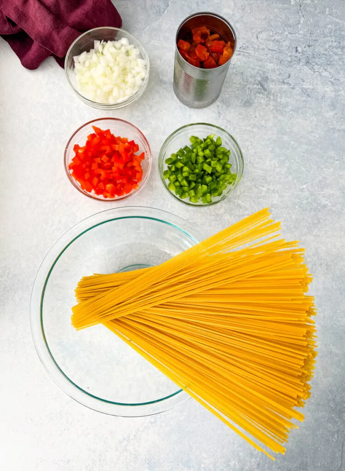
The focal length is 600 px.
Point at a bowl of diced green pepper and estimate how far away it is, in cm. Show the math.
Location: (200, 163)
Opposite edges: (159, 159), (242, 169)
Size in pixels = sqrt((242 - 159)^2 + (169 - 159)^2) = 84 px
Actual size: about 10.4 cm
Distance = focal length * actual size / size in pixels = 600 * 10.4 / 84 = 74.3 cm
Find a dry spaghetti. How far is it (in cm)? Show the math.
Location: (221, 326)
Opposite edges: (84, 277), (309, 376)
Size in pixels = sqrt((309 - 84)^2 + (376 - 277)^2) = 246 px
Actual size: about 25.6 cm
Distance = focal length * actual size / size in pixels = 600 * 25.6 / 246 = 62.4 cm
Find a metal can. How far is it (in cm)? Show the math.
Location: (197, 77)
Opposite edges: (193, 106), (210, 13)
Size in pixels = sqrt((210 - 193)^2 + (106 - 13)^2) = 95 px
Actual size: about 11.4 cm
Distance = focal length * actual size / size in pixels = 600 * 11.4 / 95 = 72.0 cm
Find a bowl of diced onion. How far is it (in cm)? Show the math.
Location: (107, 67)
Opposite edges: (70, 47), (145, 89)
Size in pixels = sqrt((145 - 70)^2 + (89 - 47)^2) = 86 px
Actual size: about 10.9 cm
Distance = focal length * actual size / size in pixels = 600 * 10.9 / 86 = 76.0 cm
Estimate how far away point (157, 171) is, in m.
0.782
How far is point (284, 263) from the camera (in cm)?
60.8
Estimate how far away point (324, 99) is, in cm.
79.8
